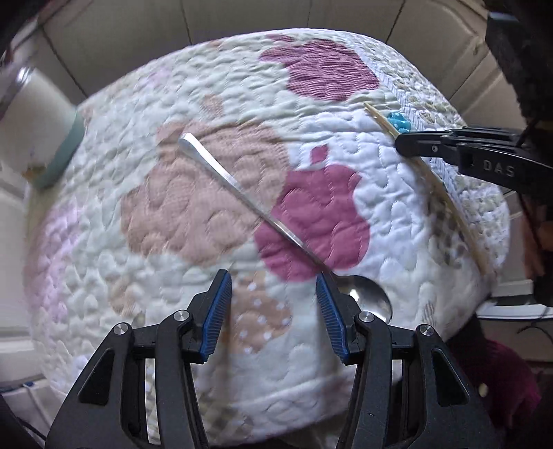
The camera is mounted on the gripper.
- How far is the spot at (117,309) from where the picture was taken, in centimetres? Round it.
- Around 11 centimetres.
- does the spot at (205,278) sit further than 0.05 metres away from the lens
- Yes.
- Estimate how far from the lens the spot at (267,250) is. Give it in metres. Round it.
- Around 0.13 metres.
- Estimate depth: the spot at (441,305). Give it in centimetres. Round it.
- Around 12 centimetres.
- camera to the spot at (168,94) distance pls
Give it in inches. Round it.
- Around 6 inches.
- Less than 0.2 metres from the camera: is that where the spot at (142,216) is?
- Yes.
